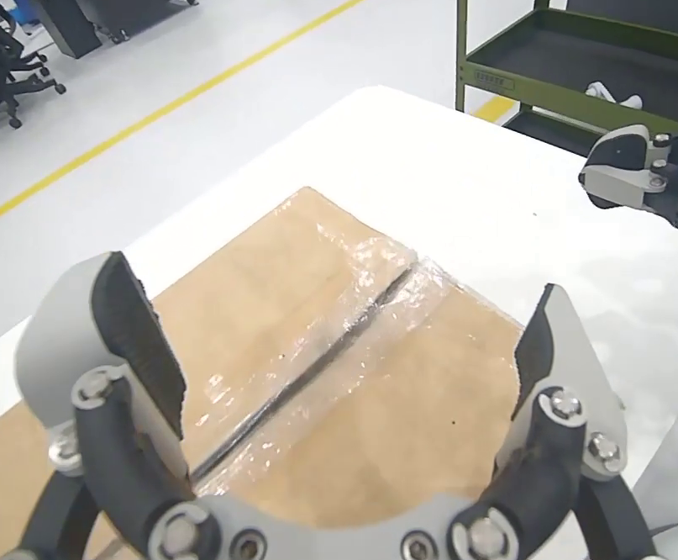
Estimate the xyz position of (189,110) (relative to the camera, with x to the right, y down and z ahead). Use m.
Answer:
(-0.804, -0.910, 2.110)

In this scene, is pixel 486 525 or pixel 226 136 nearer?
pixel 486 525

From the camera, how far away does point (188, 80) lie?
7.686 ft

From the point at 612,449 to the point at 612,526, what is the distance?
1.4 cm

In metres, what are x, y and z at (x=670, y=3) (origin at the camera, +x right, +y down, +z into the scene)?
(0.894, -0.742, 0.991)

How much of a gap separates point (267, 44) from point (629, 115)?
229.4 centimetres

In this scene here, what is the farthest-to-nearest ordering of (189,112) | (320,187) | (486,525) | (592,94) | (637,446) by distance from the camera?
(189,112) > (592,94) > (320,187) > (637,446) > (486,525)

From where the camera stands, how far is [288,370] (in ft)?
0.721

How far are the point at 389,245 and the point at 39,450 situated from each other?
0.775 feet

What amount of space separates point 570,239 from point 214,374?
39.1cm

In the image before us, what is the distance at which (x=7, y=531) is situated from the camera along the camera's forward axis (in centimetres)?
20.2

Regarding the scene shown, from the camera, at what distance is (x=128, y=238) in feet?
5.108

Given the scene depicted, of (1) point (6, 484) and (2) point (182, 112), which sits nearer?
(1) point (6, 484)

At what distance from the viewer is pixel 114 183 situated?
181.9 cm

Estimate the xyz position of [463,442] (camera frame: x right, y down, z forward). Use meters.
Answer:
(0.057, 0.074, 0.184)

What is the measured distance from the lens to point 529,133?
50.77 inches

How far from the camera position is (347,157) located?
58.3 cm

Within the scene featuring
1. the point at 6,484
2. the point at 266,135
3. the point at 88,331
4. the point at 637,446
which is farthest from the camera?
the point at 266,135

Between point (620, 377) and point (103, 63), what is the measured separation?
3.584 meters

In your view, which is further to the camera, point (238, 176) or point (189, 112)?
point (189, 112)

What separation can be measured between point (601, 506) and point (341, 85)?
2.146 metres

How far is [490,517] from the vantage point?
0.062 metres

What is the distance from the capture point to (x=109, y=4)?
284.4cm
